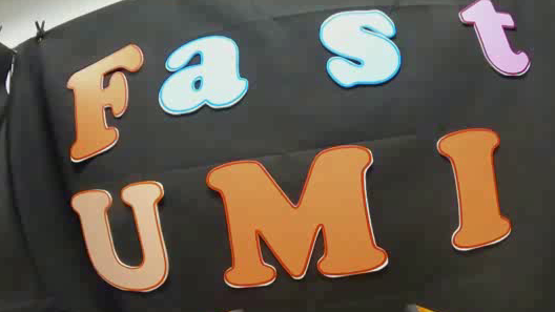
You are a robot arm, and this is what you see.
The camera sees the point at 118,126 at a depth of 82.0cm.
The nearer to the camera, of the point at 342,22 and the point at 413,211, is the point at 413,211.
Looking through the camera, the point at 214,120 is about 77.6cm away.
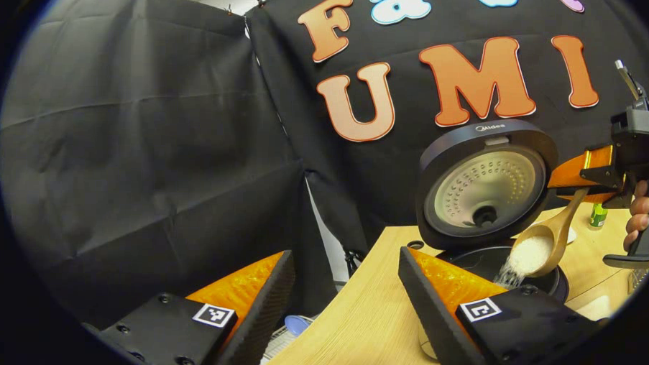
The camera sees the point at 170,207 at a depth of 53.6cm.
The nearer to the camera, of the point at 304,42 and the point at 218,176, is the point at 218,176.
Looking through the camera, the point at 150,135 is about 50.8cm away.
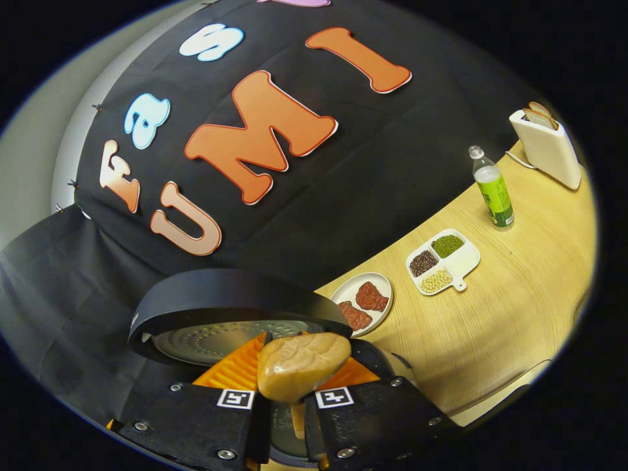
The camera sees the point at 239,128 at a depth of 47.1cm.
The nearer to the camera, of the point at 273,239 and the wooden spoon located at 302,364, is the wooden spoon located at 302,364.
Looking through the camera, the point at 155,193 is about 57.5cm away.
